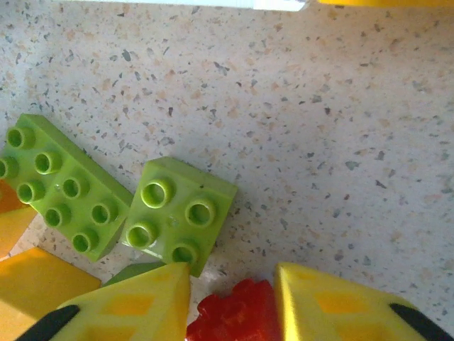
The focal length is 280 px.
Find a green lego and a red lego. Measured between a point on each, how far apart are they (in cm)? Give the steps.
Green lego: pixel (177, 213), depth: about 9.4 cm
Red lego: pixel (237, 320), depth: about 8.8 cm
Difference in the image plane: about 3.9 cm
Depth difference = 9.4 - 8.8 = 0.6 cm
Straight-line distance = sqrt(difference in the image plane^2 + depth difference^2) = sqrt(3.9^2 + 0.6^2) = 3.9 cm
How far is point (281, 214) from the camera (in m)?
0.107
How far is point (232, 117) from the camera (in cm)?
10.6
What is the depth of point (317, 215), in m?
0.104
